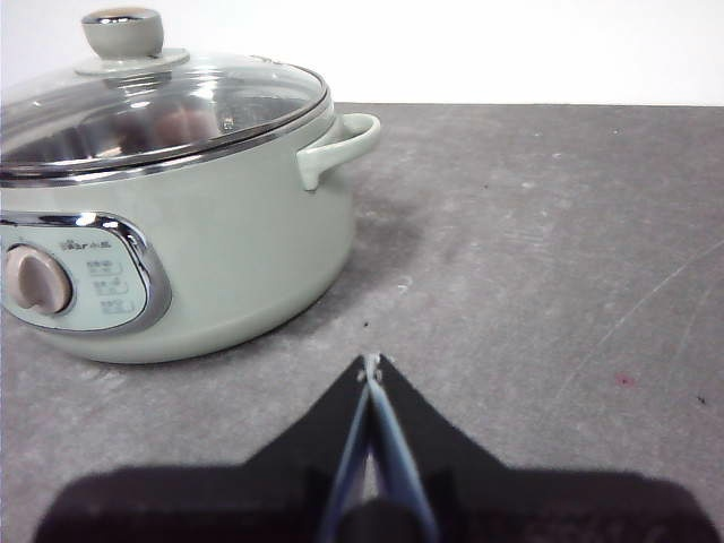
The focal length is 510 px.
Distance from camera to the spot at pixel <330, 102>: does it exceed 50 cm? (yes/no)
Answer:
no
